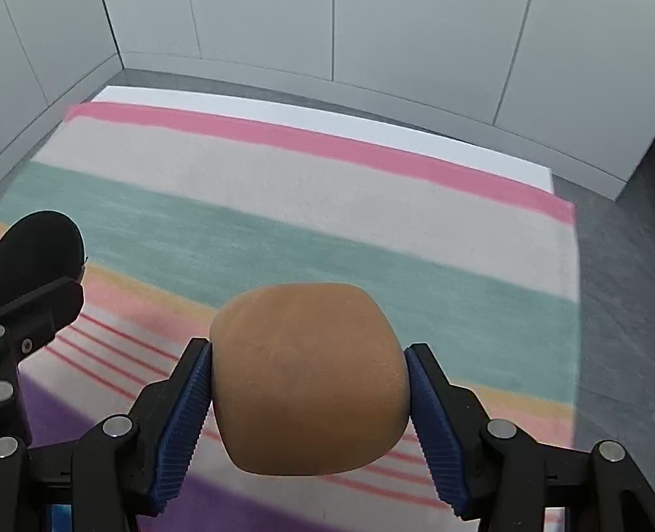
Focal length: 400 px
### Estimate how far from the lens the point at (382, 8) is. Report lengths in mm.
The point at (382, 8) sits 831 millimetres from the camera.

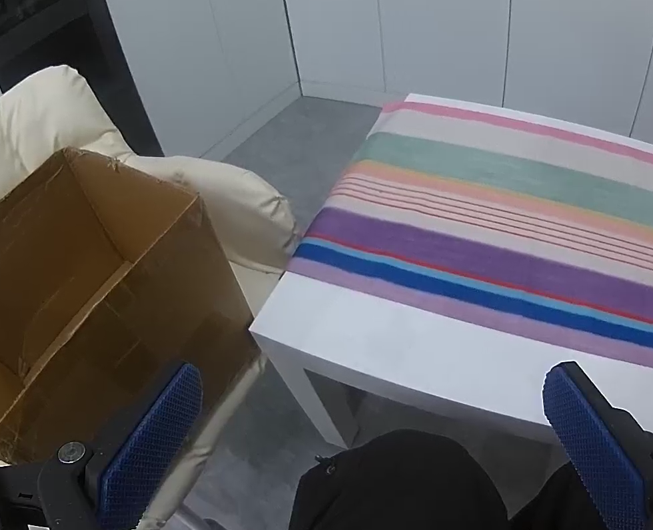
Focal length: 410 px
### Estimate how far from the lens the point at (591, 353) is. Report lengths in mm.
The point at (591, 353) sits 345 millimetres from the camera.

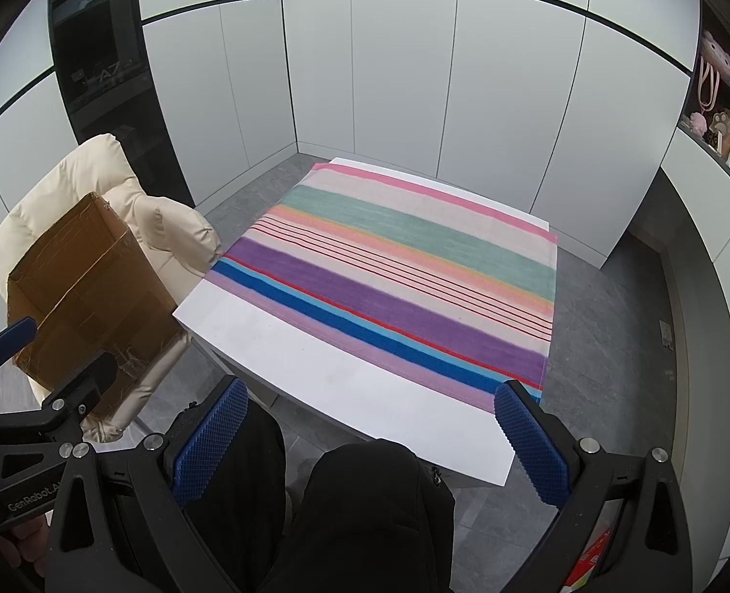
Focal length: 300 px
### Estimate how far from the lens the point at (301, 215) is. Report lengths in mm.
The point at (301, 215) sits 563 millimetres from the camera.

